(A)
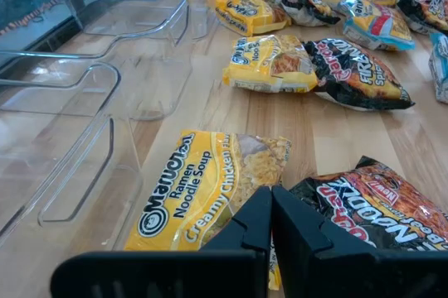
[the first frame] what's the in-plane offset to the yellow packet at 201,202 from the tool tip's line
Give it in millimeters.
left by 43 mm and down by 49 mm
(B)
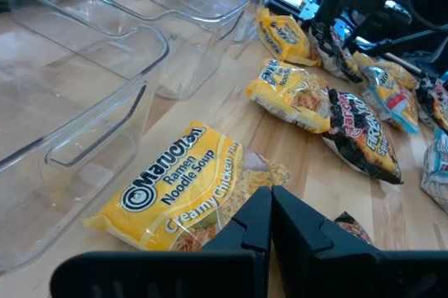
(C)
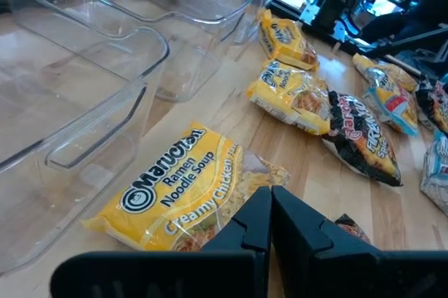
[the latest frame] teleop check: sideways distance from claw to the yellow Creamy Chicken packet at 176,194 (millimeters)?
left by 61 mm
